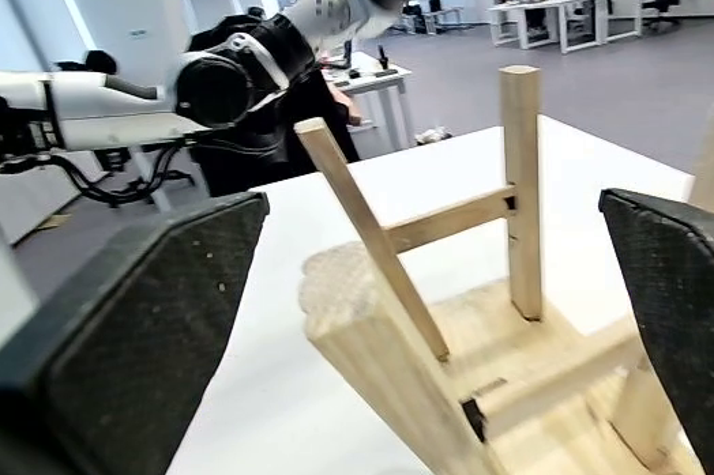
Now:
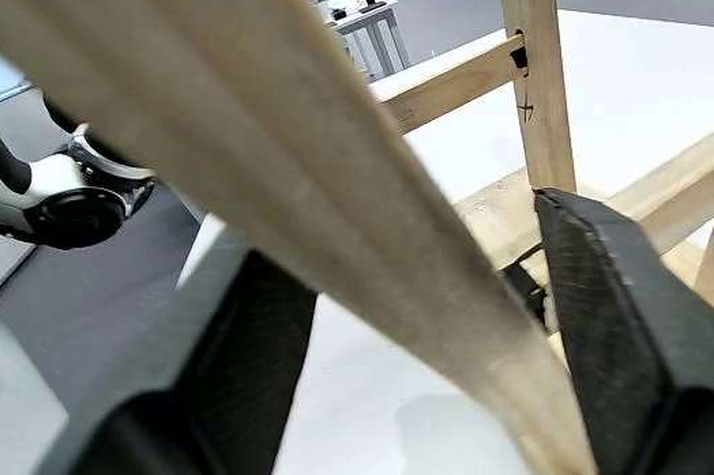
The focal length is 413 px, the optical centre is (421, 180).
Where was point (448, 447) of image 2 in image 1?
out of view
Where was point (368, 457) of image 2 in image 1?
out of view
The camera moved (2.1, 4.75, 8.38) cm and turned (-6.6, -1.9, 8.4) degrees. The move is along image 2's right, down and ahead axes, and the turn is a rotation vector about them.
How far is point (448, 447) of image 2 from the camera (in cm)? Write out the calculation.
Match in image 1: out of view, so can't triangulate
Depth ≈ 21.2 cm
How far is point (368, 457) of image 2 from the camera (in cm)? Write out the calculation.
Match in image 1: out of view, so can't triangulate
Depth ≈ 22.3 cm
